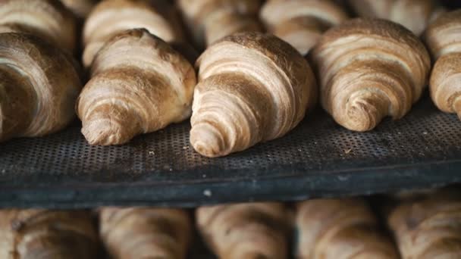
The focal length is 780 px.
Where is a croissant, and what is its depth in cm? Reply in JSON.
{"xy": [248, 93], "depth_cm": 50.8}
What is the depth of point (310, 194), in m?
0.489
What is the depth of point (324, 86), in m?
0.559
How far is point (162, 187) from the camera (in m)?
0.483
